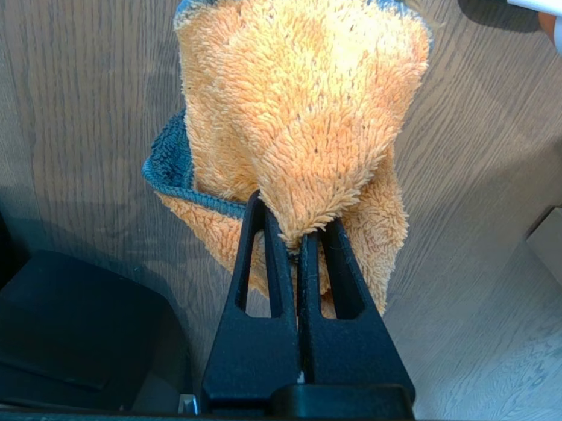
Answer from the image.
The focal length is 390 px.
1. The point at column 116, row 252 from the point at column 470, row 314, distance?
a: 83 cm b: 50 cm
b
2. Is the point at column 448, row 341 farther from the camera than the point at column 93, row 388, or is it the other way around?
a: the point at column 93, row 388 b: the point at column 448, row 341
b
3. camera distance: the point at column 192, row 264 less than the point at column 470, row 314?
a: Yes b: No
a
